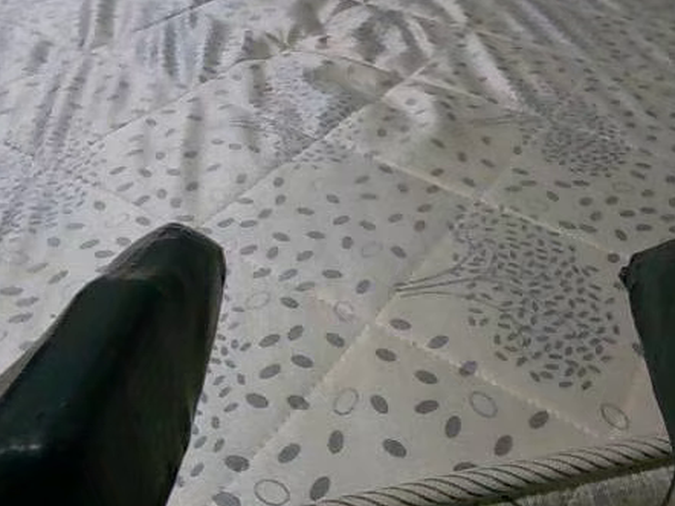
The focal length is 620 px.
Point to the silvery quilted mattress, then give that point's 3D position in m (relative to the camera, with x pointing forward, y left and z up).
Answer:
[422,101], at (0.391, -0.055, 0.097)

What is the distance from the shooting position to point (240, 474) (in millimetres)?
212

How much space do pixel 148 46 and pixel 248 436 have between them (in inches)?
12.63

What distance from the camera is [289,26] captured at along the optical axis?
46.9 cm

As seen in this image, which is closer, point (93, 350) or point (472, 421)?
point (93, 350)

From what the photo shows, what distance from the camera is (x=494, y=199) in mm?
321

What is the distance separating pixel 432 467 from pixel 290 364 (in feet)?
0.218

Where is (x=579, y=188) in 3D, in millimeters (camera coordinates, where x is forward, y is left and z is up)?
(330, -133, 35)

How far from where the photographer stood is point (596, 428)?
225 mm

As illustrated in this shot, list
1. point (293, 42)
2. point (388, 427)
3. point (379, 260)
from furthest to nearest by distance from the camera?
point (293, 42), point (379, 260), point (388, 427)

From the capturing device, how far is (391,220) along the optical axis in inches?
12.06

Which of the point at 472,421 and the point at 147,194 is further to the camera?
the point at 147,194

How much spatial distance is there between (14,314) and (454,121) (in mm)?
256

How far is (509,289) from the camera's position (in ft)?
0.897

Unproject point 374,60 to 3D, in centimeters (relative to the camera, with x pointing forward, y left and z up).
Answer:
(43.3, -2.7, 13.7)

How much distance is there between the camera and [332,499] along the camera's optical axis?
20.6 centimetres

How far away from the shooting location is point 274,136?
35.9cm

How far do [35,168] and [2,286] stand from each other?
0.087m
